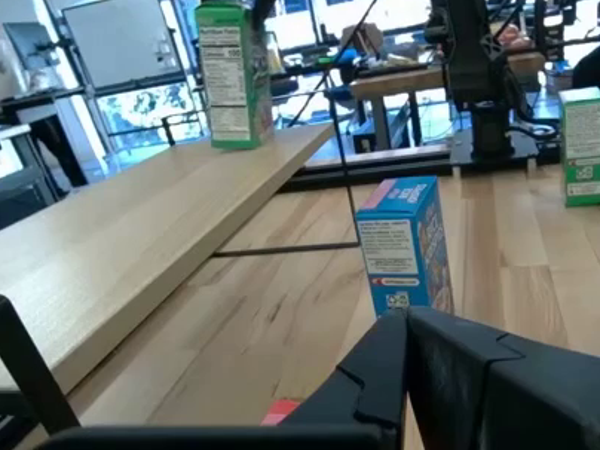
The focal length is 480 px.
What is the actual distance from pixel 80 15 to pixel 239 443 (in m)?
4.30

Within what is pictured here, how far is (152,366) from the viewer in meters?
0.44

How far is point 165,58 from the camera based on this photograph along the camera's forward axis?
3.71m

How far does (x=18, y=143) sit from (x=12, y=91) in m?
0.38

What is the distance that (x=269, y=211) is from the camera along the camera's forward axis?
0.77 m

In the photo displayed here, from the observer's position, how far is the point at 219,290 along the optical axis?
0.55 metres

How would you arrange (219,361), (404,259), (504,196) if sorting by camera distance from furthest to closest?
(504,196), (219,361), (404,259)

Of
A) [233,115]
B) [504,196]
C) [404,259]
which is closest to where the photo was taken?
[404,259]

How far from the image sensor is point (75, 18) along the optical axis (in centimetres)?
376.0

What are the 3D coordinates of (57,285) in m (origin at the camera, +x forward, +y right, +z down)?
(0.254, -0.120, 0.031)

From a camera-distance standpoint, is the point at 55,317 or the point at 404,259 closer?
the point at 55,317

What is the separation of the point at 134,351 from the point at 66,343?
0.30m

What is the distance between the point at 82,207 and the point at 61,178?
13.624 ft

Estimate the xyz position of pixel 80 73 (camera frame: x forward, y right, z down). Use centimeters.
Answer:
(387.7, -163.0, -113.5)

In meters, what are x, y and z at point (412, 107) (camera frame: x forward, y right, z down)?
(2.683, 0.636, -0.660)

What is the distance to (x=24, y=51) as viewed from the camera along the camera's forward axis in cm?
382.9

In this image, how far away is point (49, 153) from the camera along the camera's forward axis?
410.0 centimetres

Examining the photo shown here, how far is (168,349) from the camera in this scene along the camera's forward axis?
18.26 inches

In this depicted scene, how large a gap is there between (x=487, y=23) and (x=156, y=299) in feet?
1.94

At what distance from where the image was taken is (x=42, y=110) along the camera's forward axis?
153.23 inches

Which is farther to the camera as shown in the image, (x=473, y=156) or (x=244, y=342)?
(x=473, y=156)

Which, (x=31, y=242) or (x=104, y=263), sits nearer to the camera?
(x=104, y=263)

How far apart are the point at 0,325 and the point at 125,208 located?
21.0 cm
